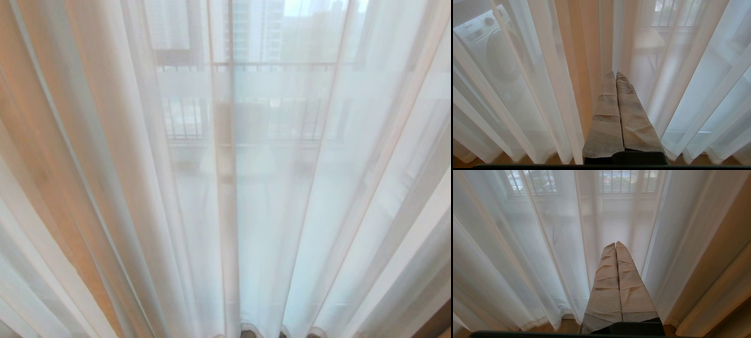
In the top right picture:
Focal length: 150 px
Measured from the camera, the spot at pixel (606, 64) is 24 in away.
